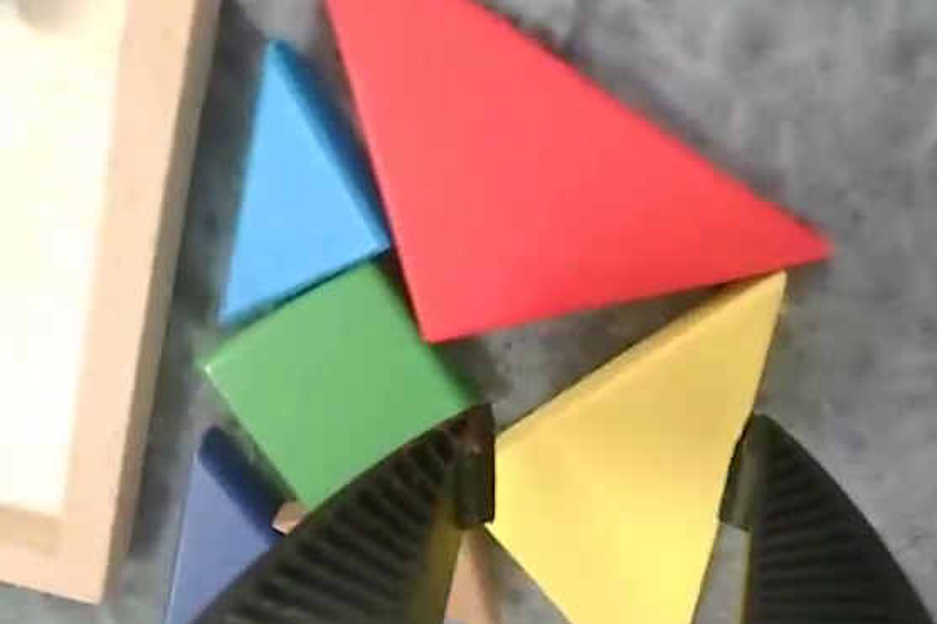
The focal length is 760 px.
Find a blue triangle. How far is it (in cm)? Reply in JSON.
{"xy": [312, 221], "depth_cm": 11.9}
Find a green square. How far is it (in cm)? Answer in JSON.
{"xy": [333, 380], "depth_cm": 12.7}
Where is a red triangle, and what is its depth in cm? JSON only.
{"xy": [540, 200], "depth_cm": 11.6}
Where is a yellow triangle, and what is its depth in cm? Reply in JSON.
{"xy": [611, 473], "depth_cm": 13.1}
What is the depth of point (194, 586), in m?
0.14
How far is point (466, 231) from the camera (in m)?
0.12
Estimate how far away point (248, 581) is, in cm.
8.7
